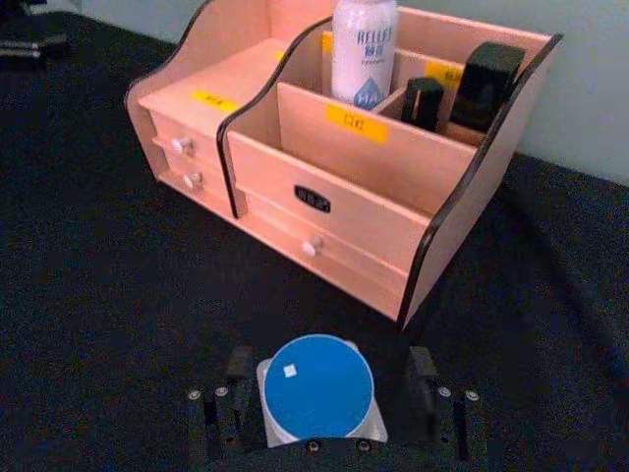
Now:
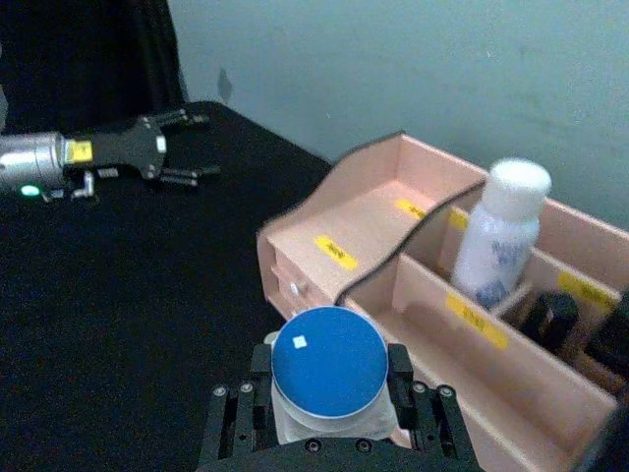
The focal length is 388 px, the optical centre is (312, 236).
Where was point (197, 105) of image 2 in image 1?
[40, 16]
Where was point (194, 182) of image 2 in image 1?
[36, 54]
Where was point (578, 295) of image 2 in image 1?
[442, 79]
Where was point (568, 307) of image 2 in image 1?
[434, 84]
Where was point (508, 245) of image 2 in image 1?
[372, 33]
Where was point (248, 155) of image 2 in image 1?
[114, 58]
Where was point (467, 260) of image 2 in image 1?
[339, 65]
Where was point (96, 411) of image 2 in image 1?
out of view
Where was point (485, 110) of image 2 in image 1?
out of view
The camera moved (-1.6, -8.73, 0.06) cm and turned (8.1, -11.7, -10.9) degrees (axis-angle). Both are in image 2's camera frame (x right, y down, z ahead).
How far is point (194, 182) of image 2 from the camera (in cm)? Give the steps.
In image 1: (36, 54)
Lens distortion: small
Without the rotation = (36, 54) rotated by (-8.1, 11.7, 10.9) degrees = (180, 97)
Disparity in y = 97 − 182 = -85 px
Pixels from centre = 97 − 236 = -139 px
Depth = (focal length × move down − pixels from centre × move ahead) / disparity = (388 × (-8.73) − (-139) × 0.06) / (-85) = (-3387.24 − (-8.34)) / (-85) = -3378.9 / (-85) = 39.8 cm
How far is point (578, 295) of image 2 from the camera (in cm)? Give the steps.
In image 1: (442, 79)
Lens distortion: small
Without the rotation = (442, 79) rotated by (-8.1, 11.7, 10.9) degrees = (554, 163)
Disparity in y = 163 − 295 = -132 px
Pixels from centre = 163 − 236 = -73 px
Depth = (focal length × move down − pixels from centre × move ahead) / disparity = (388 × (-8.73) − (-73) × 0.06) / (-132) = (-3387.24 − (-4.38)) / (-132) = -3382.86 / (-132) = 25.6 cm
